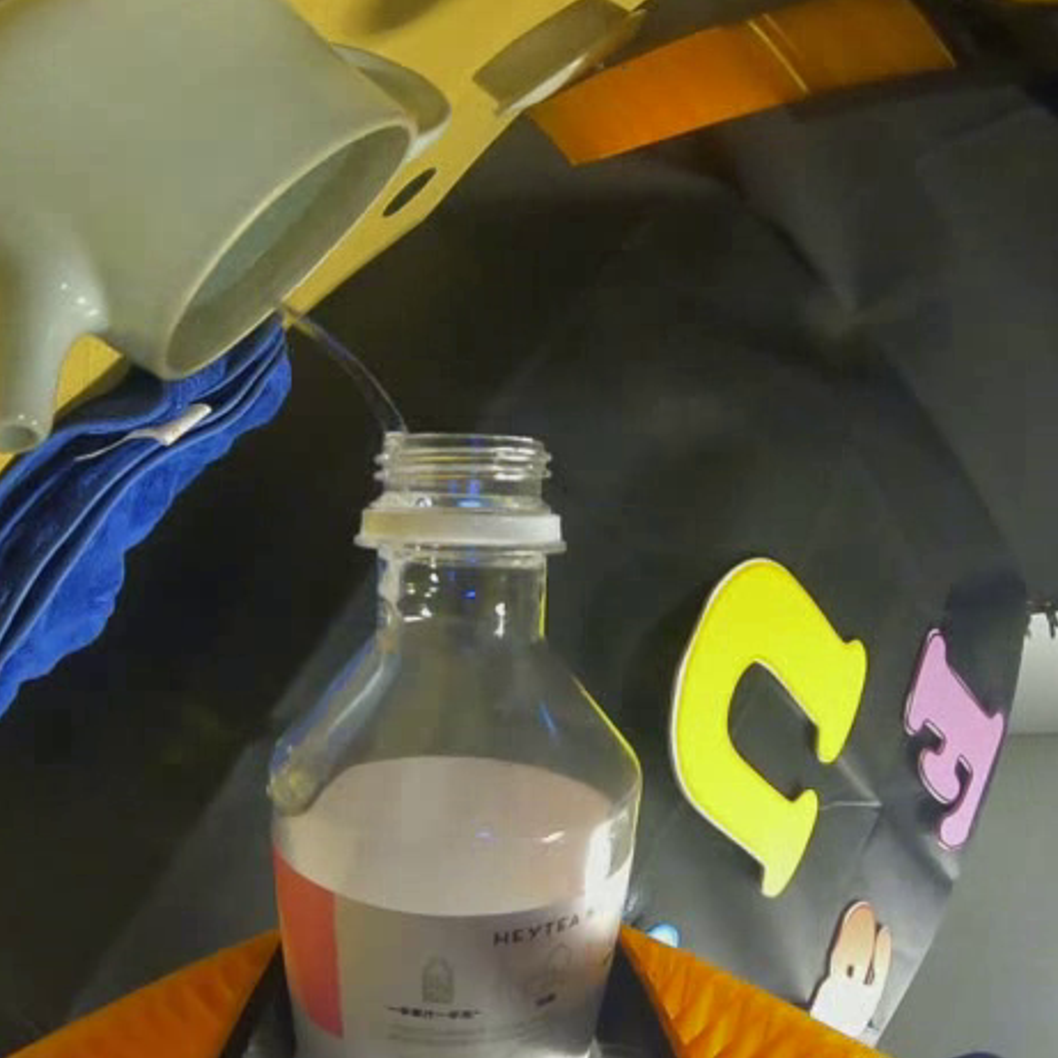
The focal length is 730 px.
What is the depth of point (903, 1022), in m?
1.062
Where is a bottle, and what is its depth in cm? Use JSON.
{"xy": [453, 786], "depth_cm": 9.2}
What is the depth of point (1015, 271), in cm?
59.9
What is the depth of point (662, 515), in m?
0.622
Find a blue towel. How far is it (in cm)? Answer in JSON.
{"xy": [5, 607], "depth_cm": 22.5}
